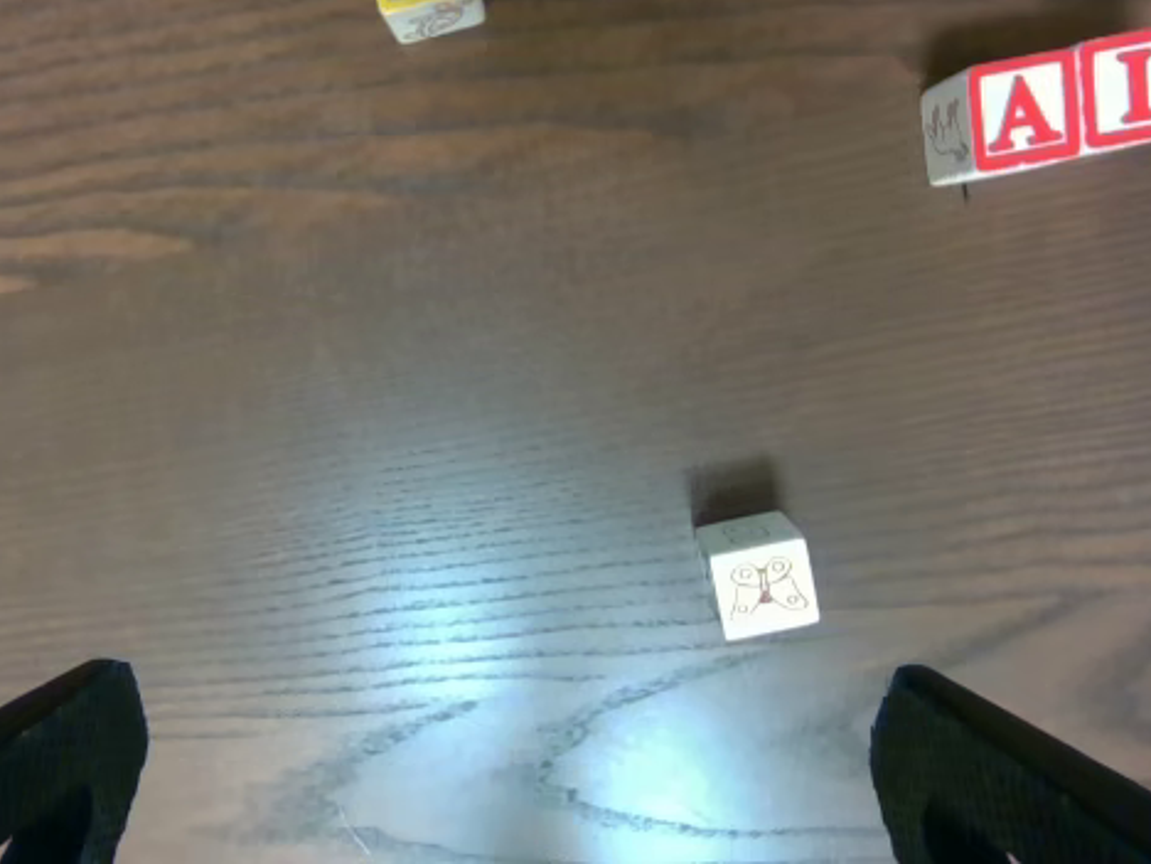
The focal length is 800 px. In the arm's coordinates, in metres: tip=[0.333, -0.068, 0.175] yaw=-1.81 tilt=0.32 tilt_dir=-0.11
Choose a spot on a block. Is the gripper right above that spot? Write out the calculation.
Block: at (753, 545)
Spot straight below the gripper: (523, 446)
Error right in the picture ≈ 0.072 m
Error up in the picture ≈ -0.025 m
Picture right, in the arm's axes = (cos(yaw), sin(yaw)) = (cos(-1.81), sin(-1.81)) = (-0.237, -0.972)
Picture up, in the arm's axes = (-sin(yaw), cos(yaw)) = (0.972, -0.237)
Move = error right × picture right + error up × picture up = 0.072 × (-0.237, -0.972) + (-0.025) × (0.972, -0.237) = (-0.041, -0.064) m
New position = tip + move = (0.333, -0.068) + (-0.041, -0.064) = (0.292, -0.132) m
Length of the move = √((-0.041)² + (-0.064)²) = 0.076 m
Lined up (within 0.02 m)? 0.076 ≥ 0.02, so no
